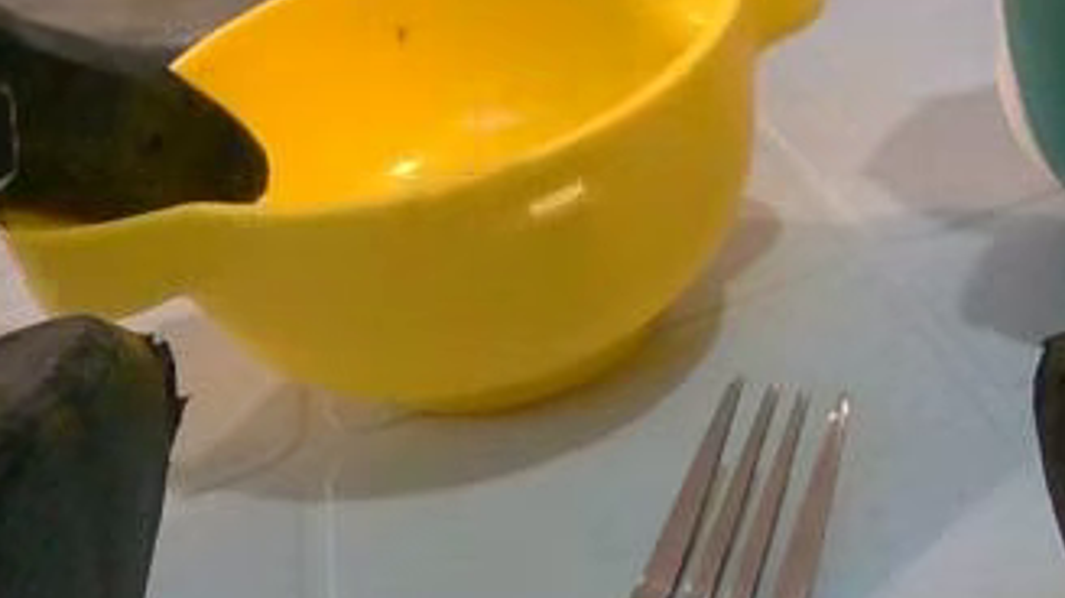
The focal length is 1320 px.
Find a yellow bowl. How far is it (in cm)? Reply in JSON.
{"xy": [501, 118], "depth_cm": 29.0}
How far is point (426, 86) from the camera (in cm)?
28.7
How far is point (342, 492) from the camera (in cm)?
21.8
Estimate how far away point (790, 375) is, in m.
0.223
